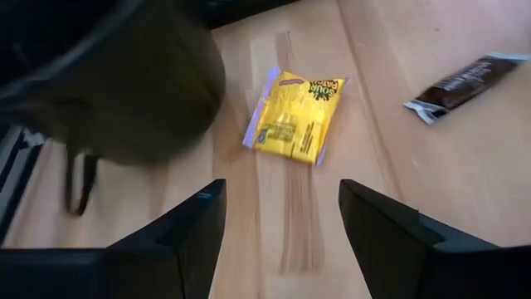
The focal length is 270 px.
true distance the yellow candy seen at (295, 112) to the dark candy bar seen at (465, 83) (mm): 122
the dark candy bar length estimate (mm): 80
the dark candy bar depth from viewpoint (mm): 190
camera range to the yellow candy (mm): 221
